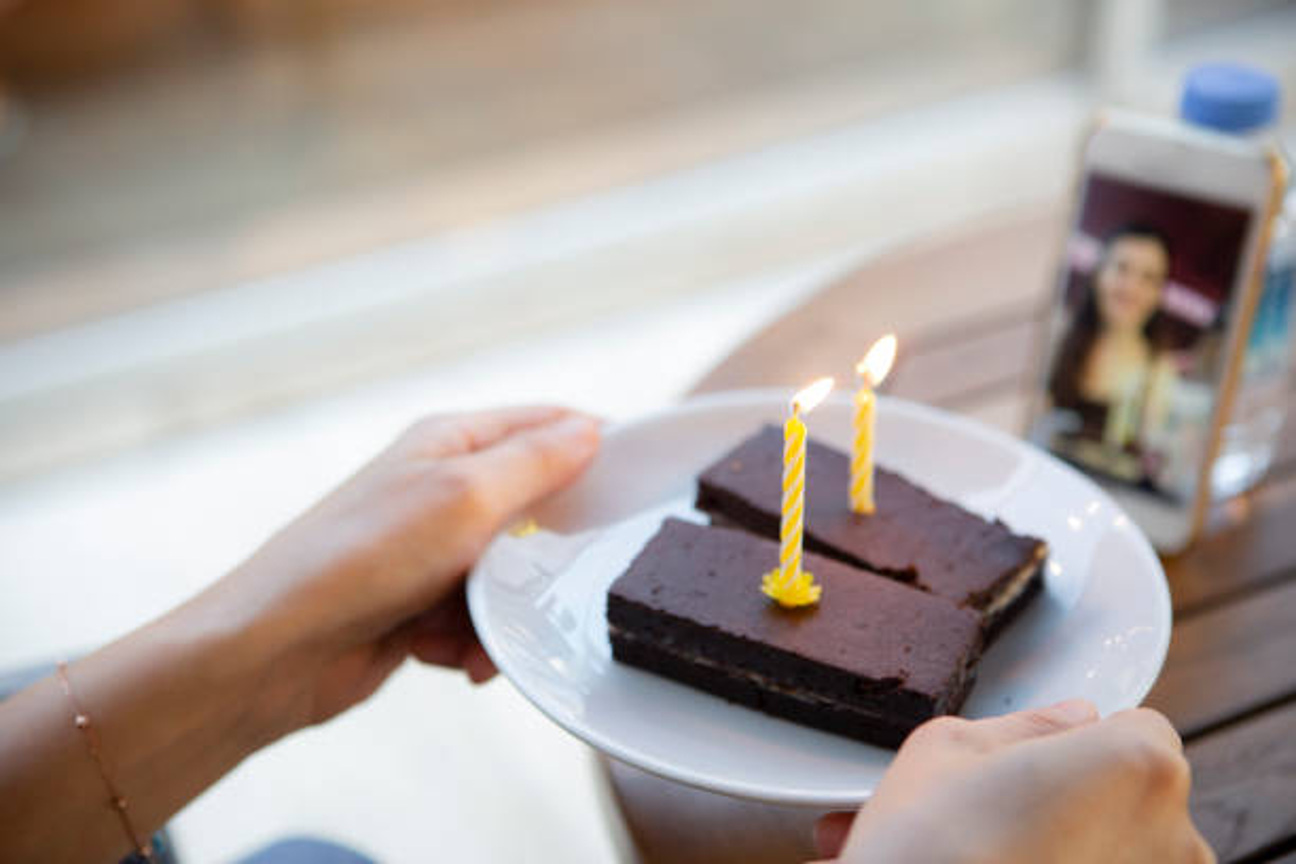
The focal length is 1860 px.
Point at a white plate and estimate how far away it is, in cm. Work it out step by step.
Pixel: (754, 746)
Endpoints: (475, 619), (1161, 574)
Size in pixels = sqrt((1161 - 475)^2 + (619 - 574)^2) = 687 px
Actual size ≈ 20.2 cm
Distance = focal length * actual size / size in pixels = 1860 * 20.2 / 687 = 54.7 cm
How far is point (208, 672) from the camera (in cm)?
56.1
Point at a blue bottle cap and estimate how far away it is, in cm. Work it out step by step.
Pixel: (1229, 98)
Endpoints: (1184, 94), (1278, 100)
Size in pixels = sqrt((1278 - 1184)^2 + (100 - 94)^2) = 94 px
Actual size ≈ 2.8 cm
Distance = focal length * actual size / size in pixels = 1860 * 2.8 / 94 = 55.4 cm
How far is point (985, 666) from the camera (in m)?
0.542
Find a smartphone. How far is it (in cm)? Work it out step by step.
Pixel: (1153, 314)
Endpoints: (1131, 517), (1178, 123)
Size in pixels = sqrt((1178 - 1131)^2 + (517 - 123)^2) = 397 px
Actual size ≈ 12.7 cm
Distance = focal length * actual size / size in pixels = 1860 * 12.7 / 397 = 59.5 cm
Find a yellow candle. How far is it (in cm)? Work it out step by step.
Pixel: (793, 509)
Endpoints: (788, 606), (805, 388)
Size in pixels = sqrt((805 - 788)^2 + (606 - 388)^2) = 219 px
Actual size ≈ 6.2 cm
Distance = focal length * actual size / size in pixels = 1860 * 6.2 / 219 = 52.7 cm
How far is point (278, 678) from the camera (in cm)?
58.4
